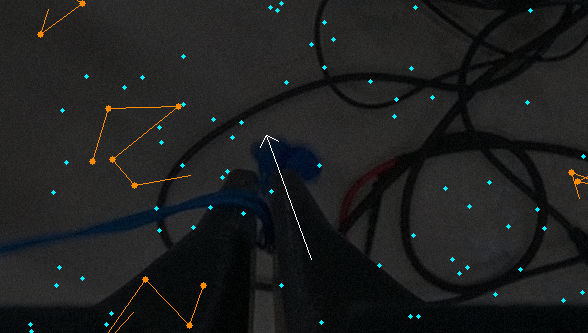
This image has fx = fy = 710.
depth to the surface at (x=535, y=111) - 36 cm.
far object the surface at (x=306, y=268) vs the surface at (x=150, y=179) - The surface at (x=150, y=179).
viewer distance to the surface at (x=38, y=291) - 34 cm.
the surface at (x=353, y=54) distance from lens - 34 cm.
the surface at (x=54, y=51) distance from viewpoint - 32 cm.
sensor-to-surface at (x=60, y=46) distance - 32 cm.
